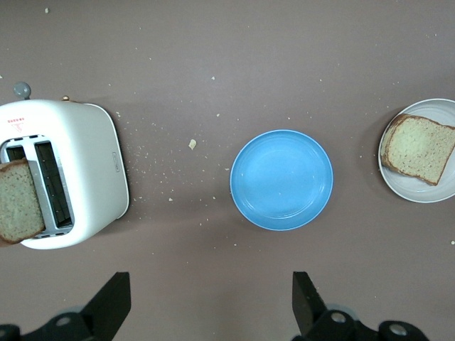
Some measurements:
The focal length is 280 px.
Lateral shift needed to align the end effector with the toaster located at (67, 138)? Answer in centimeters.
left 22.0 centimeters
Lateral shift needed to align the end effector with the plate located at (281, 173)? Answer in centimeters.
right 11.3 centimeters
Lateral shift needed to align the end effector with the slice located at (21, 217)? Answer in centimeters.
left 27.6 centimeters
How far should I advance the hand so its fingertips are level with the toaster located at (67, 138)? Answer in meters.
around 0.231 meters
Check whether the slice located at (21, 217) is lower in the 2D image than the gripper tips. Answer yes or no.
no
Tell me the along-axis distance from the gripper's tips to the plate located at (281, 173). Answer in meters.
around 0.385 meters
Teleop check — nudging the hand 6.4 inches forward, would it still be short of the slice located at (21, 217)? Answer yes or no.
yes
